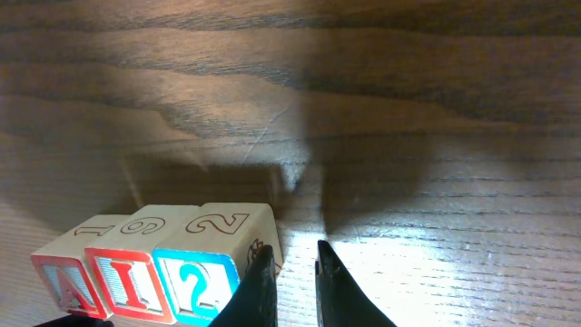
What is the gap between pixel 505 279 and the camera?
8.9 centimetres

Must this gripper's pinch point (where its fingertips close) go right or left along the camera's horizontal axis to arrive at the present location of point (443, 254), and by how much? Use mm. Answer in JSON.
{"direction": "right", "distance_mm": 50}

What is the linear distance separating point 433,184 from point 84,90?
0.427ft

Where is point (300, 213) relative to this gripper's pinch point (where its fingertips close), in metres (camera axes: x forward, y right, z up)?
(0.009, 0.005, 0.017)

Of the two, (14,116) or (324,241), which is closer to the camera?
(324,241)

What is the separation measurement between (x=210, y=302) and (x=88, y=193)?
0.087m

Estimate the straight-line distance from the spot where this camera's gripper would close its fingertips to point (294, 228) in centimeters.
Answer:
1.6

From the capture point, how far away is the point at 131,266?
0.311ft

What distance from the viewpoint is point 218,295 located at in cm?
8.7

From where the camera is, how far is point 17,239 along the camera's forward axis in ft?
0.552

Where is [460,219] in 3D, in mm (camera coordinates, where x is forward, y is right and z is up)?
(87, 52, -17)

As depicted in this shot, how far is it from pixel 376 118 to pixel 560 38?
44mm

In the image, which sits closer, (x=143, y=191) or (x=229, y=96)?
(x=229, y=96)

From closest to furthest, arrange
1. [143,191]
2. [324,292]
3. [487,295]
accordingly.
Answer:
[324,292] → [487,295] → [143,191]

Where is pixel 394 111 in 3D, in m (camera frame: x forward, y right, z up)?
(0.082, 0.030, 0.014)

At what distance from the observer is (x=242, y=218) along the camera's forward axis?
3.86 inches

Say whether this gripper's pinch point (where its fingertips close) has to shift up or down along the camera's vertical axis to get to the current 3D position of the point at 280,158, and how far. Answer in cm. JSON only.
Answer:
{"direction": "up", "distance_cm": 3.6}

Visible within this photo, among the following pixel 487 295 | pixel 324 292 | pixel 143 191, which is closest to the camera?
pixel 324 292

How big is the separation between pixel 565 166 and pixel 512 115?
0.062ft

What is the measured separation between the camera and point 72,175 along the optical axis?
0.440ft

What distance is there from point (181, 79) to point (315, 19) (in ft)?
0.161

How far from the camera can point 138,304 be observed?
101 mm

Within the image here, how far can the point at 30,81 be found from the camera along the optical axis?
0.398ft

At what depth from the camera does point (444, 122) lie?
0.080 m

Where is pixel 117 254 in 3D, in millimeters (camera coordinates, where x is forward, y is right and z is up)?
(95, -55, -30)

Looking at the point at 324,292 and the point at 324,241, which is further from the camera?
the point at 324,241
